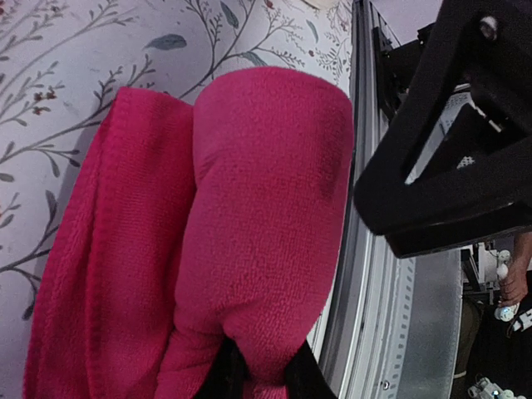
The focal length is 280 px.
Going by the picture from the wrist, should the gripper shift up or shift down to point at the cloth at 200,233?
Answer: up
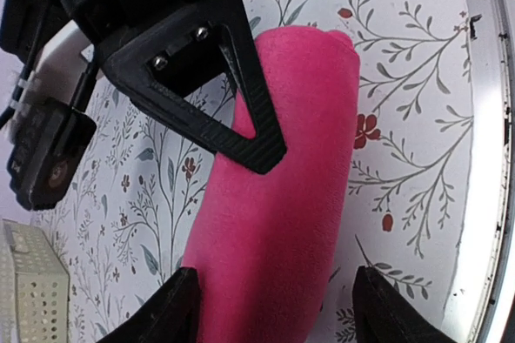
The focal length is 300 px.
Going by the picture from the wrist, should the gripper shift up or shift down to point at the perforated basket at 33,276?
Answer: down
